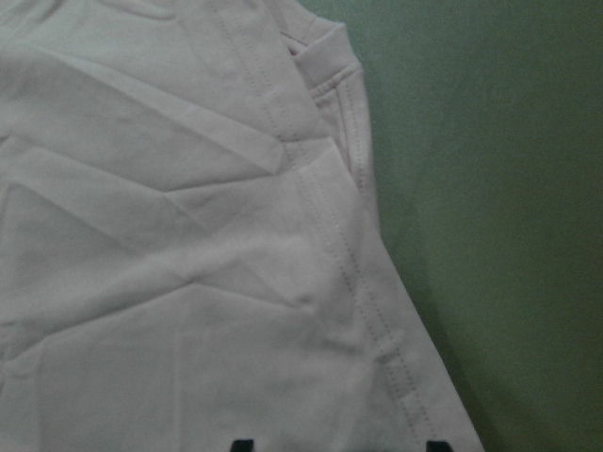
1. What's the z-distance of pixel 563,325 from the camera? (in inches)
Estimated at 6.4 inches.
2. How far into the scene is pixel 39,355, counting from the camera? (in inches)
I'd estimate 6.7 inches.
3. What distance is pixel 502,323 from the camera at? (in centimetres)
Estimated at 16.4 centimetres.
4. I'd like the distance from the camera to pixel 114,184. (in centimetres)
Around 18.2 centimetres.
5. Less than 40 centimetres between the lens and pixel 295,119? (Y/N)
Y
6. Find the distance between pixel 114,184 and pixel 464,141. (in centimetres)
Around 14.6 centimetres.
